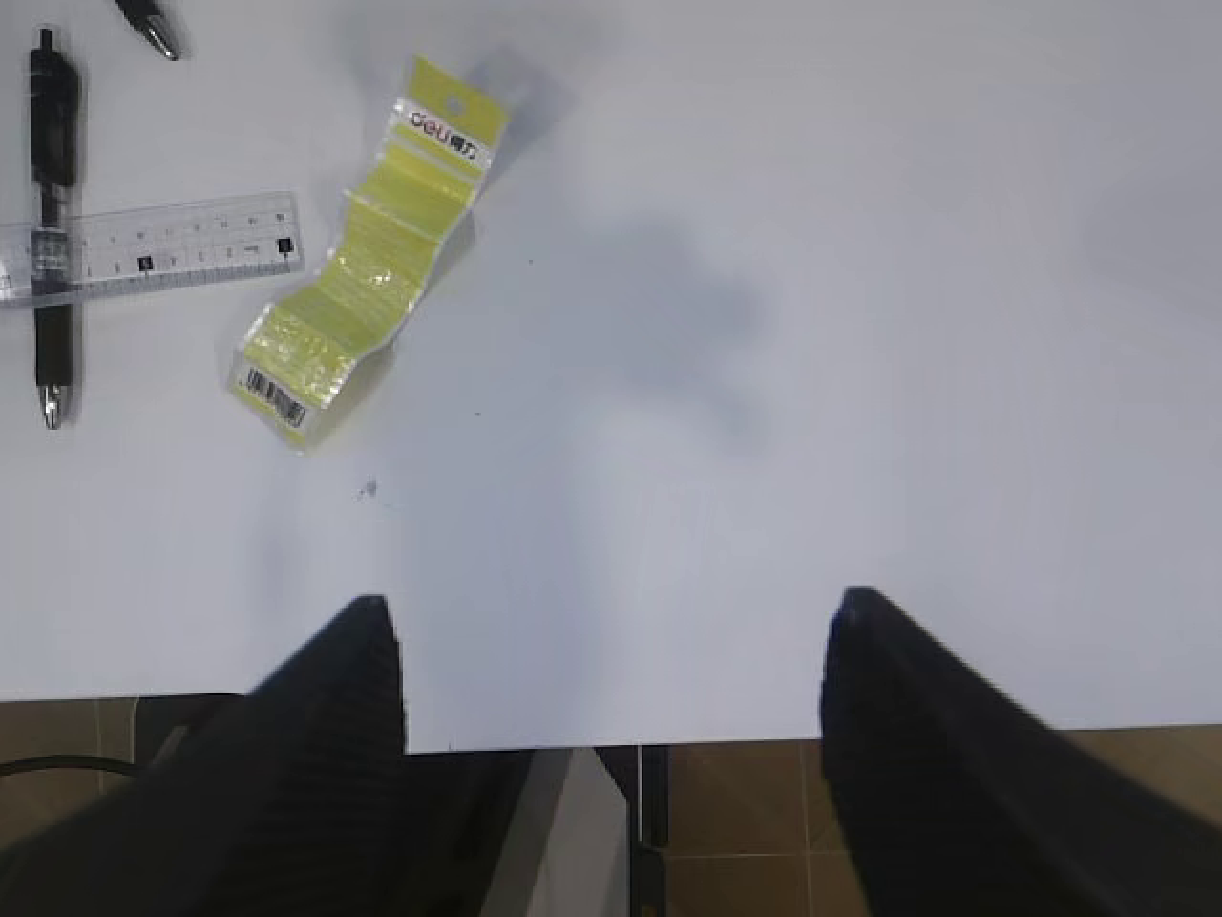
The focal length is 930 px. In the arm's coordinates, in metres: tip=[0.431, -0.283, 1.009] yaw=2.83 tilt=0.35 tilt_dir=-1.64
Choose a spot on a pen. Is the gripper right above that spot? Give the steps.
Pen: at (52, 77)
Where the gripper would land: (645, 436)
Error right in the image ≈ -0.218 m
Error up in the image ≈ 0.131 m
Image right, in the arm's axes = (cos(yaw), sin(yaw)) = (cos(2.83), sin(2.83)) = (-0.952, 0.307)
Image up, in the arm's axes = (-sin(yaw), cos(yaw)) = (-0.307, -0.952)
Move = error right * image right + error up * image up = -0.218 * (-0.952, 0.307) + 0.131 * (-0.307, -0.952) = (0.167, -0.192) m
Goal = tip + move = (0.431, -0.283) + (0.167, -0.192) = (0.598, -0.475) m
Length of the move = sqrt(0.167^2 + (-0.192)^2) = 0.254 m
Lined up (within 0.02 m)? 0.254 >= 0.02, so no
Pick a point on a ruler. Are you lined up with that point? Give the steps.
Ruler: at (176, 247)
Where the gripper would land: (645, 436)
Error right in the image ≈ -0.175 m
Error up in the image ≈ 0.069 m
Image right, in the arm's axes = (cos(yaw), sin(yaw)) = (cos(2.83), sin(2.83)) = (-0.952, 0.307)
Image up, in the arm's axes = (-sin(yaw), cos(yaw)) = (-0.307, -0.952)
Move = error right * image right + error up * image up = -0.175 * (-0.952, 0.307) + 0.069 * (-0.307, -0.952) = (0.145, -0.119) m
Goal = tip + move = (0.431, -0.283) + (0.145, -0.119) = (0.576, -0.402) m
Length of the move = sqrt(0.145^2 + (-0.119)^2) = 0.188 m
Lined up (within 0.02 m)? 0.188 >= 0.02, so no
